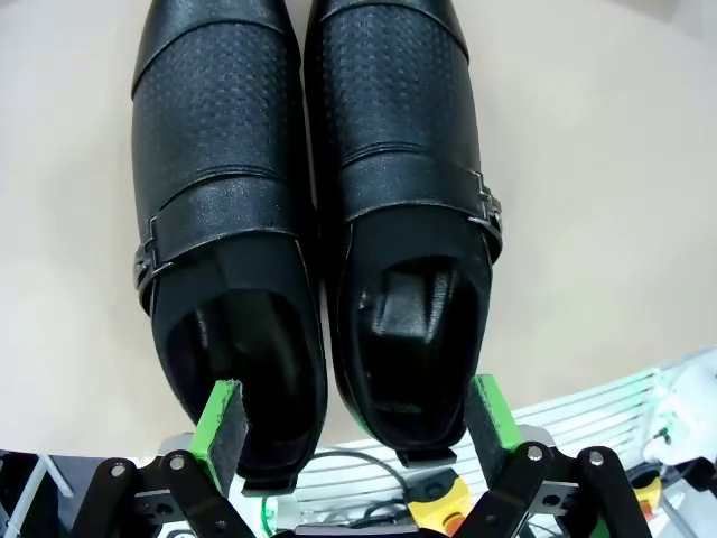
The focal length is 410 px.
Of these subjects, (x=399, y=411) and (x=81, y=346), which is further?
(x=81, y=346)

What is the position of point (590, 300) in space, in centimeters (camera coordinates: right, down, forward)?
(18.0, 2.0, 27.9)

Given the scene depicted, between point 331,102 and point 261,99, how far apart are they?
2.8 centimetres

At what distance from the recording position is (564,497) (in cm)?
9.0

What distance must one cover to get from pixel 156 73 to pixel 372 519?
0.558 metres

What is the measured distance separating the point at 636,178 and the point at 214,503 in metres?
0.324

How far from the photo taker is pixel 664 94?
9.14 inches

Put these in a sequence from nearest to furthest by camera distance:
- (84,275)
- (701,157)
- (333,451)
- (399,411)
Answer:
(399,411)
(84,275)
(701,157)
(333,451)

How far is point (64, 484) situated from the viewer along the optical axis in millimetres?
1304

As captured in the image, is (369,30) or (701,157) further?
(701,157)

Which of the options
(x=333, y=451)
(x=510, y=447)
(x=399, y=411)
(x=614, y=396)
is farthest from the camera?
(x=614, y=396)

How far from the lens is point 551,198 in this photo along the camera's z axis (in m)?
0.245

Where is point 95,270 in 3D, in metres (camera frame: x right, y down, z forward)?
(-0.159, -0.003, 0.211)

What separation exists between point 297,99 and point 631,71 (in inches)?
9.67

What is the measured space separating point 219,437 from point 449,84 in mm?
163

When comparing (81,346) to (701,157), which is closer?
(81,346)

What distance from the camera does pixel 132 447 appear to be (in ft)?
0.841

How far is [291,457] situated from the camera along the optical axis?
0.165 m

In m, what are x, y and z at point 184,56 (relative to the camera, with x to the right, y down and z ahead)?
(-0.073, -0.092, 0.143)

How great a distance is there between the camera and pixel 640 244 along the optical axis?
0.272 metres

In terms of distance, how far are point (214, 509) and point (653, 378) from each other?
0.706m

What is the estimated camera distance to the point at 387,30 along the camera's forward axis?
0.150m

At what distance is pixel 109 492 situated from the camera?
0.250ft
